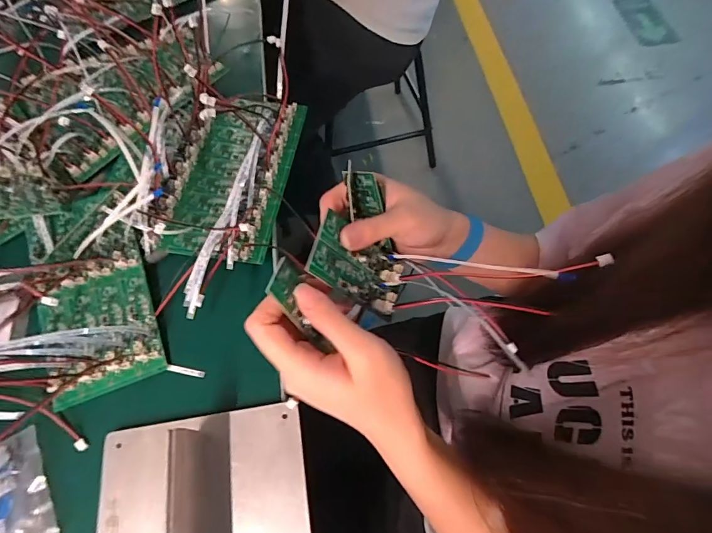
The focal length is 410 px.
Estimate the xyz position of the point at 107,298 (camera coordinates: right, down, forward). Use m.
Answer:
(-0.209, 0.027, 0.343)

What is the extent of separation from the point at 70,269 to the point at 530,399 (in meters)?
0.379

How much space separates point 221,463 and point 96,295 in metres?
0.179

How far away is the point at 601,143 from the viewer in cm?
125.1

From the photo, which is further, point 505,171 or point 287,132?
point 505,171

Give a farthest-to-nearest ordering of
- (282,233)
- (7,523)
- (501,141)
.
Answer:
(501,141)
(282,233)
(7,523)

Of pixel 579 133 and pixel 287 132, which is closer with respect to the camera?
pixel 287 132

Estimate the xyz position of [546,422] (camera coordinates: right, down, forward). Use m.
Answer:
(0.131, 0.107, 0.280)

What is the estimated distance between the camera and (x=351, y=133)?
132.1 cm

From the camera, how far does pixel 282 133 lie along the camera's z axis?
0.418m

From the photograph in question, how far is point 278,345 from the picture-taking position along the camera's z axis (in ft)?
0.720

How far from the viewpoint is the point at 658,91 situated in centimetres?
135.2

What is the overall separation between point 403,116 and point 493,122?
0.672 meters

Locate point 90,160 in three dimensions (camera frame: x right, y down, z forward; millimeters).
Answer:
(-264, -105, 406)

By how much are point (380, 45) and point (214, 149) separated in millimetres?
483

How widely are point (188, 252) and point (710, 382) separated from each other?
0.368 m

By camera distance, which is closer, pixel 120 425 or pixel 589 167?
pixel 120 425

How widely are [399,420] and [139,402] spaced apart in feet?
0.701

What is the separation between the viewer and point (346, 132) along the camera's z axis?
1.314 meters

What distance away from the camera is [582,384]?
10.45 inches

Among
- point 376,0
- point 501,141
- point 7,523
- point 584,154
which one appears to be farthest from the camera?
point 501,141

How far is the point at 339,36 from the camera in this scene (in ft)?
2.391

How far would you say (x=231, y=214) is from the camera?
34.7 centimetres
